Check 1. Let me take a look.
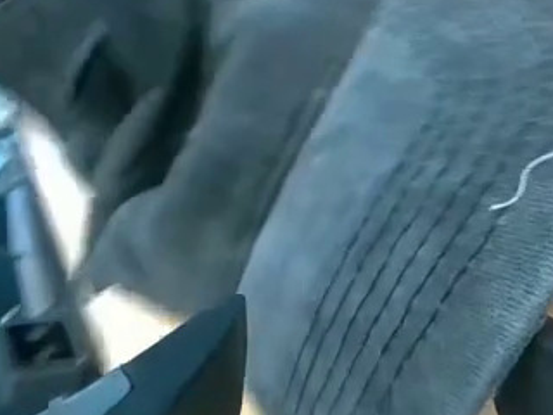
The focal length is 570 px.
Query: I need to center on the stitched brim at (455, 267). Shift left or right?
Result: right
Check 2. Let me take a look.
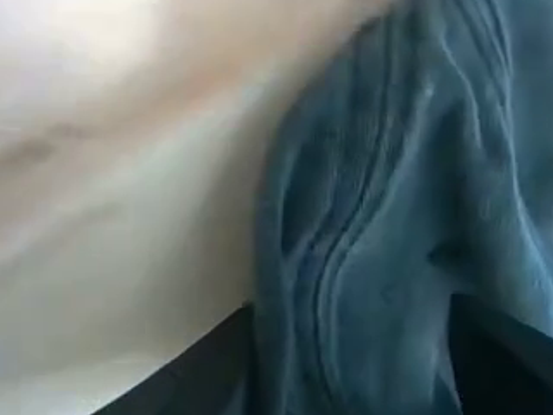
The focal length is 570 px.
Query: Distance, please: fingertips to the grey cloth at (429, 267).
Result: roughly 18 millimetres
